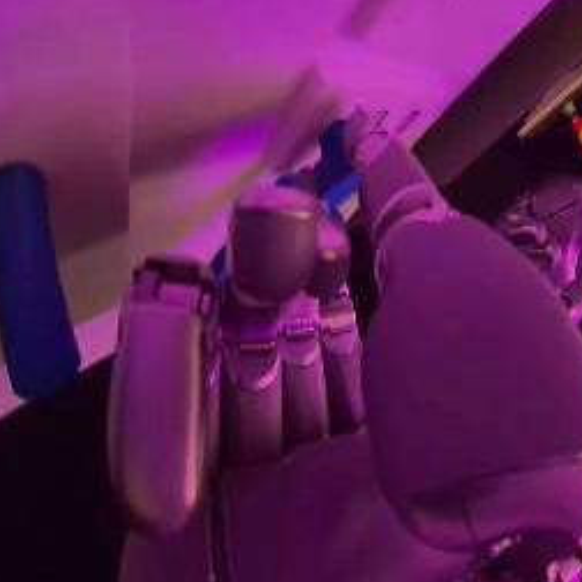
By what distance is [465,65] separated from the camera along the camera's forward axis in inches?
6.01

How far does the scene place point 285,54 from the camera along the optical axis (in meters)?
0.091

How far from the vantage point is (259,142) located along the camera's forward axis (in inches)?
5.02

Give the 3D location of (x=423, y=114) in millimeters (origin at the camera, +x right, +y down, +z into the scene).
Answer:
(86, -96, 181)

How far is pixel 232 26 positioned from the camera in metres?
0.073

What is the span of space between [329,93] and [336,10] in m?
0.032

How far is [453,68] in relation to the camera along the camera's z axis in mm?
149

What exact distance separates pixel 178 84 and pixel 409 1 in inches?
3.09

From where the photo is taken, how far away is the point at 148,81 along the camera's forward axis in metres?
0.073

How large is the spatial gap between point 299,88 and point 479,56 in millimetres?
135

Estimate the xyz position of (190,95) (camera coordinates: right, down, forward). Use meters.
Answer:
(-0.032, -0.045, 0.086)

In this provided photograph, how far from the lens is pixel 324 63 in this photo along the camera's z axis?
0.340 ft

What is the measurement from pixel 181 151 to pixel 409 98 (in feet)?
0.410

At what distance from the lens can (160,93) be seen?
0.258 ft

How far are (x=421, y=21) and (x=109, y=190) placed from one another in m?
0.121

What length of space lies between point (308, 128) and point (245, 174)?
1.35 inches

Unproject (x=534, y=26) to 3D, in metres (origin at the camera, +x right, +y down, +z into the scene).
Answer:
(0.168, -0.156, 0.142)

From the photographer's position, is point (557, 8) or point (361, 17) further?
point (557, 8)

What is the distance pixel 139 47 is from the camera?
0.064 m

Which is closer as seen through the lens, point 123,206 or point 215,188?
point 123,206
